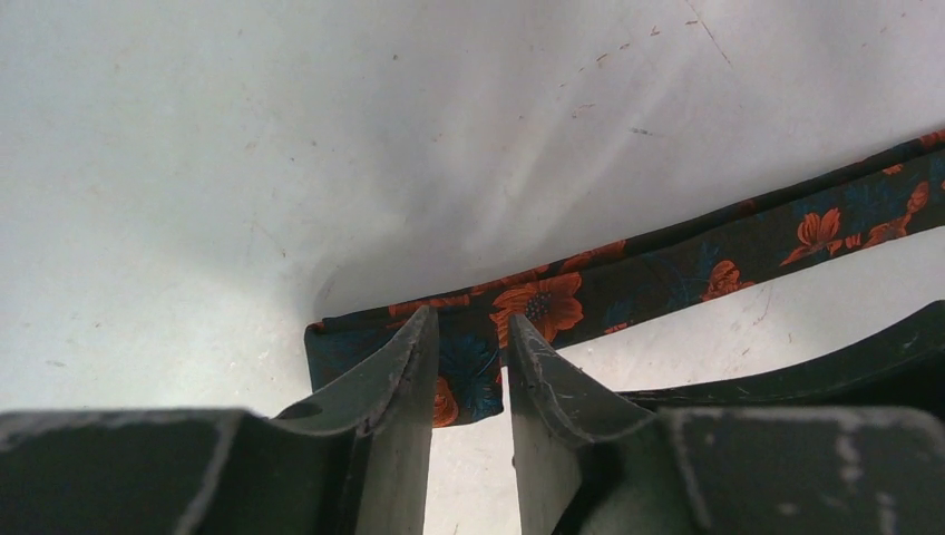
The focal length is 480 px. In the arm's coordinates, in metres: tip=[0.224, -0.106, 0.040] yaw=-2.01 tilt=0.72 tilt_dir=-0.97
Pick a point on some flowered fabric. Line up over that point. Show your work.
Flowered fabric: at (624, 283)
Going straight down, the gripper lands at: (432, 293)
Offset right in the image ≈ 0.080 m
Offset up in the image ≈ -0.003 m
Image right, in the arm's axes = (cos(yaw), sin(yaw)) = (cos(-2.01), sin(-2.01)) = (-0.425, -0.905)
Image up, in the arm's axes = (-sin(yaw), cos(yaw)) = (0.905, -0.425)
Move = offset right × image right + offset up × image up = 0.080 × (-0.425, -0.905) + (-0.003) × (0.905, -0.425) = (-0.037, -0.071) m
Goal = tip + move = (0.224, -0.106) + (-0.037, -0.071) = (0.187, -0.177) m
Length of the move = √((-0.037)² + (-0.071)²) = 0.080 m
Already lined up (within 0.02 m)? 0.080 ≥ 0.02, so no
